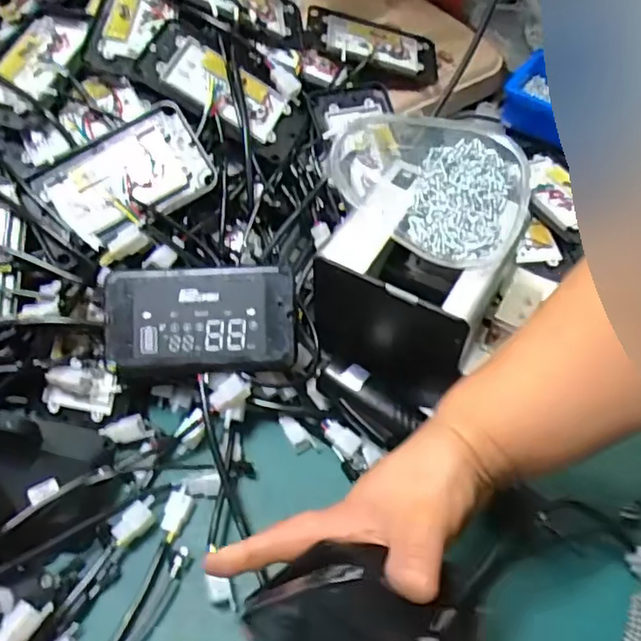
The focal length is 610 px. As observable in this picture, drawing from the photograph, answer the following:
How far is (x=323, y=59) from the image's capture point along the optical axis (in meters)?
0.673

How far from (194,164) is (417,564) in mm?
394

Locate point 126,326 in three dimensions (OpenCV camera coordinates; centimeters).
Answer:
(-15.7, 0.5, 49.6)

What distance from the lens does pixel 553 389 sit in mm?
334

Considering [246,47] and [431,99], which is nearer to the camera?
[246,47]

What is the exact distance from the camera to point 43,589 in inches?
16.95

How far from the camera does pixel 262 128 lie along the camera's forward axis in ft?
1.907

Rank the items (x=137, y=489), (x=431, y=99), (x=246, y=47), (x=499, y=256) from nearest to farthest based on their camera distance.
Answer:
(x=499, y=256), (x=137, y=489), (x=246, y=47), (x=431, y=99)

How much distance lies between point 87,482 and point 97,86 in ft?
1.161

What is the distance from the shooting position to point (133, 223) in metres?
0.512

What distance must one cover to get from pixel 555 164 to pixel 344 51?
10.75 inches

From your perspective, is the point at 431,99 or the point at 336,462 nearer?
the point at 336,462

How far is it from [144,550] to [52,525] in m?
0.071

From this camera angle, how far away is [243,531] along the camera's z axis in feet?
1.527

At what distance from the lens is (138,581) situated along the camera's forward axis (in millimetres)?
466

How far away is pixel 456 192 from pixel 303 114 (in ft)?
0.709

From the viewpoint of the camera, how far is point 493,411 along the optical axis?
0.337 m

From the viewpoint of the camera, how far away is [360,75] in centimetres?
68.8

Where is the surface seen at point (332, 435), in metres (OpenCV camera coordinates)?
(0.010, 0.096, 0.510)

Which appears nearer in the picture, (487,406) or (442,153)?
(487,406)

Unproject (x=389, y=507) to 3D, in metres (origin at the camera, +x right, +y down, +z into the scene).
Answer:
(0.036, 0.097, 0.317)

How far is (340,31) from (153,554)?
58.2 centimetres

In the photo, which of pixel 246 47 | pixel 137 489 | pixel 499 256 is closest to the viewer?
pixel 499 256
